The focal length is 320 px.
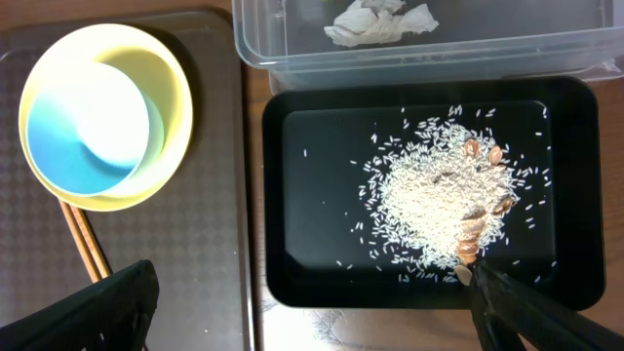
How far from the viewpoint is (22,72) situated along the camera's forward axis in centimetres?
34.6

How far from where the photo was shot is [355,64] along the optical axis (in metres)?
0.218

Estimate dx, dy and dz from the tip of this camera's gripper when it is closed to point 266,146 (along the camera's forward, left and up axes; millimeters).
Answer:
(190, 38, 59)

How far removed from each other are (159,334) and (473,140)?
0.367 m

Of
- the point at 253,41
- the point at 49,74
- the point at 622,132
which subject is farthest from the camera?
the point at 49,74

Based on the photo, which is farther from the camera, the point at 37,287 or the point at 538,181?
the point at 37,287

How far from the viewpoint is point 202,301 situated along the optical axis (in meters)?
0.321

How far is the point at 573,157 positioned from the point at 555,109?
0.156 ft

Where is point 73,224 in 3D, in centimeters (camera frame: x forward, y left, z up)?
(33.4, 25.1, -5.4)

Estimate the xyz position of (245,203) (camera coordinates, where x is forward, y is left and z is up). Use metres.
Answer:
(0.317, 0.064, -0.029)

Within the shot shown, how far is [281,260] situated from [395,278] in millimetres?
111

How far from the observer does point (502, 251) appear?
29.1 centimetres

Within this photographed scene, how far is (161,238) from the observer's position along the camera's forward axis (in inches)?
12.84

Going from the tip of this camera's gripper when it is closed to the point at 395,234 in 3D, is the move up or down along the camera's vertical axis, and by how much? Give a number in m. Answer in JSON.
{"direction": "down", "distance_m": 0.023}

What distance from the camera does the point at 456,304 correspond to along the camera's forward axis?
0.897ft

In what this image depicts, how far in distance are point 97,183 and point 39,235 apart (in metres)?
0.108

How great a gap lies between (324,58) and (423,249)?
0.198m

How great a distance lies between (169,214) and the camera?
326 mm

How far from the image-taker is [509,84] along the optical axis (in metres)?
0.276

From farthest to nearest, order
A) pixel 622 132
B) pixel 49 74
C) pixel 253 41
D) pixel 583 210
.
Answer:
pixel 49 74
pixel 622 132
pixel 583 210
pixel 253 41

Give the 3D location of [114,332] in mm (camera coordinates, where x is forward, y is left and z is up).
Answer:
(80, 50, -41)

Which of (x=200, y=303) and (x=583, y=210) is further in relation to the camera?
(x=200, y=303)

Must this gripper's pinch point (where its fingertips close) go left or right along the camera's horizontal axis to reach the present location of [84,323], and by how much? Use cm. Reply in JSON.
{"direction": "left", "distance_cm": 4.7}

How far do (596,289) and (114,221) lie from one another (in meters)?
0.444

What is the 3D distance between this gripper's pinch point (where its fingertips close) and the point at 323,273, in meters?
0.223

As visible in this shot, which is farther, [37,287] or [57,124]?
[37,287]

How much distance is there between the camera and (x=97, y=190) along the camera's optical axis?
29.1 centimetres
